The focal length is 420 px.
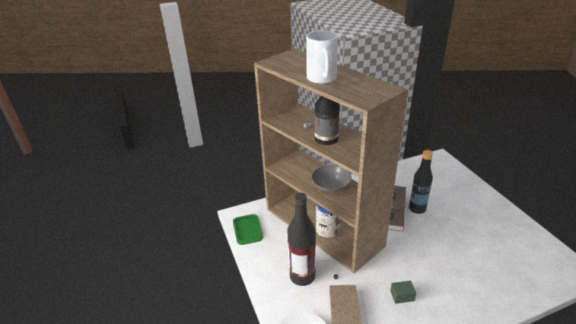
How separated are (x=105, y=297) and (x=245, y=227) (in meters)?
1.237

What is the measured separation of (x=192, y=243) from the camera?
250.4 cm

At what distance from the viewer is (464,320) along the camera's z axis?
1089 millimetres

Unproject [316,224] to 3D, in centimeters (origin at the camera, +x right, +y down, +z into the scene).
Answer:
(9.0, 20.0, 134.4)

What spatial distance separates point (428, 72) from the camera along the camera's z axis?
91.06 inches

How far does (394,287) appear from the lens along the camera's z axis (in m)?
1.140

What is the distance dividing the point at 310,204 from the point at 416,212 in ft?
1.195

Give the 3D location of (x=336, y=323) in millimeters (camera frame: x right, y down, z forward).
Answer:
(123, 409, 1063)

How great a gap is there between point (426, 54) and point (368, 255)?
139.9 cm

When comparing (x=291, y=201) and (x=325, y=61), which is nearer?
(x=325, y=61)

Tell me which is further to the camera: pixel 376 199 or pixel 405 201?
pixel 405 201

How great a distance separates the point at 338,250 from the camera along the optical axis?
4.245 feet

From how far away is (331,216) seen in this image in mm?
1280

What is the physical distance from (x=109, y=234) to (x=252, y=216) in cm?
152.2

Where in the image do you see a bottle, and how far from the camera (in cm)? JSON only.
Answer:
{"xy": [326, 121], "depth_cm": 109.7}

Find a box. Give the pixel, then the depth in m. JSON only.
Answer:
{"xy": [345, 315], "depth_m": 1.082}

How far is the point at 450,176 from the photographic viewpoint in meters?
1.593

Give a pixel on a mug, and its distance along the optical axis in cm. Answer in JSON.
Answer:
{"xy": [322, 56], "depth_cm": 101.0}

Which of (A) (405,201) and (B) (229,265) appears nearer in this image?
(A) (405,201)

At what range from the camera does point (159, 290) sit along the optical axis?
2.230 meters
